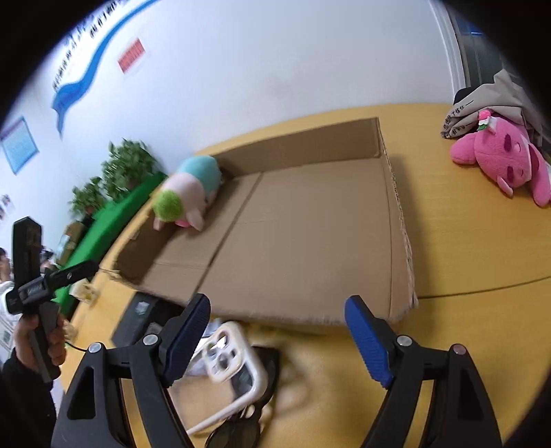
<question>Does the spot at (157,170) lie farther from the camera than the spot at (358,235)? Write 1 for yes and 0 for no.</question>
<answer>1</answer>
<question>Does the spot at (157,329) lie farther from the camera than the spot at (434,110)? Write 1 for yes and 0 for no.</question>
<answer>0</answer>
<question>Does the spot at (421,326) lie farther from the camera than the spot at (313,309)? Write 1 for yes and 0 for no.</question>
<answer>0</answer>
<question>I need to know if the spot at (281,410) is closer than 300 mm to the camera. Write 1 for yes and 0 for no.</question>
<answer>1</answer>
